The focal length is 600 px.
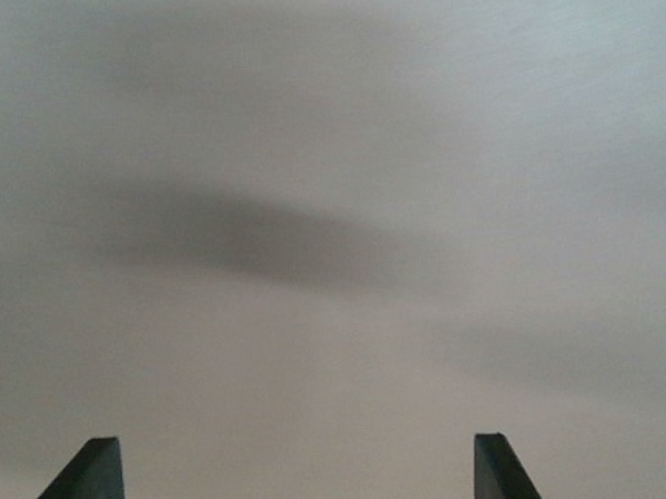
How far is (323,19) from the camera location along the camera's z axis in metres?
0.24

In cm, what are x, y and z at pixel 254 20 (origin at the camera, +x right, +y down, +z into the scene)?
(-3.3, -9.5, 24.6)

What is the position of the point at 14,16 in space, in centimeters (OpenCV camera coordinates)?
(-13.6, -10.0, 25.2)

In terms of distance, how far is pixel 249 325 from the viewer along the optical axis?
0.29 meters

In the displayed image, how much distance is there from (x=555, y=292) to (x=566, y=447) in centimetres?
8.7

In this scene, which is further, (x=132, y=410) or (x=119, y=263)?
(x=132, y=410)

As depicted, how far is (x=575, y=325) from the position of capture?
0.28 metres

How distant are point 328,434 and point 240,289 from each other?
0.300ft

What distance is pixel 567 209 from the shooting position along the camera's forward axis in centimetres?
26.4

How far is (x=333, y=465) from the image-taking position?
321 mm

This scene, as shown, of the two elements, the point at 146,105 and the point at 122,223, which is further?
the point at 122,223

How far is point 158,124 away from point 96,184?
4.3 cm

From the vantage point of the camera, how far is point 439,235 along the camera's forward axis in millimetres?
272

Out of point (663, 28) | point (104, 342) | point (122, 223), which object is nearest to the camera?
point (663, 28)

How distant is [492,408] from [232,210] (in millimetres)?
162

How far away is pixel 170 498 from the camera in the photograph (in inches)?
13.26

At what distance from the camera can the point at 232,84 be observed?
25.5 centimetres

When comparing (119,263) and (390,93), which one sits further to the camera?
(119,263)

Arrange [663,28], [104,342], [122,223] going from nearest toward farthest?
[663,28] → [122,223] → [104,342]

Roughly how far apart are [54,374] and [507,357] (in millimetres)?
231

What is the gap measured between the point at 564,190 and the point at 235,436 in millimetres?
206

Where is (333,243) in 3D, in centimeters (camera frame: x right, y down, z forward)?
(0.0, -0.3, 27.7)

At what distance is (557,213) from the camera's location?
0.27 meters
